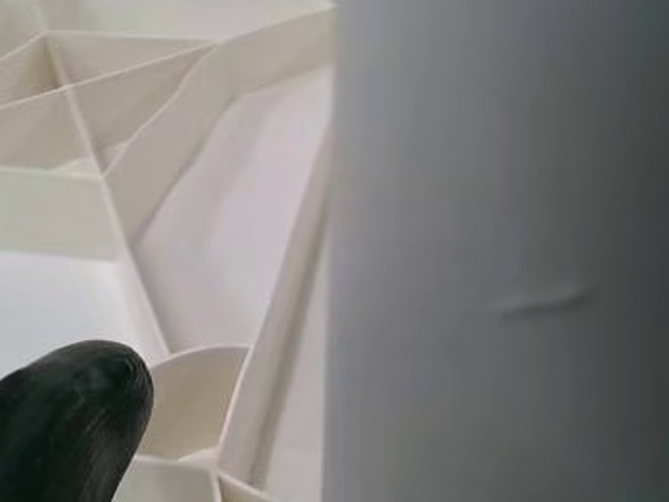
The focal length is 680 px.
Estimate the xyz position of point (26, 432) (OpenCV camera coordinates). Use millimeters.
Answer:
(-32, 19, 67)

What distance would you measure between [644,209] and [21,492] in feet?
0.238

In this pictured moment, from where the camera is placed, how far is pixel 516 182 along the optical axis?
3.80 inches

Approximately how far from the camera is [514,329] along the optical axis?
0.307ft

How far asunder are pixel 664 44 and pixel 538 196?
2.4 centimetres

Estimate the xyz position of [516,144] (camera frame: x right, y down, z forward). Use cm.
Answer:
(2.5, -1.5, 9.7)

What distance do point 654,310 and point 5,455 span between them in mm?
72

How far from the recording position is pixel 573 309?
3.36 inches

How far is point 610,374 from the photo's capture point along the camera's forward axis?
0.269 feet

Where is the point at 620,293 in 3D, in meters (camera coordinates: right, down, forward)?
(0.033, 0.005, 0.081)

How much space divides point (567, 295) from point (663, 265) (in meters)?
0.012

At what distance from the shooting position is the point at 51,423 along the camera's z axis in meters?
0.069

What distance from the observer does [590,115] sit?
8.5 cm

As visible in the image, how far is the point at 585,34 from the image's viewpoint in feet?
0.278

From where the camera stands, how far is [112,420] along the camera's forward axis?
0.079 meters

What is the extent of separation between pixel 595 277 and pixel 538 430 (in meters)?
0.022

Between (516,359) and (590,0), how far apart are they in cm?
4.5

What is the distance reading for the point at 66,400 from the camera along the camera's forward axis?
7.3cm
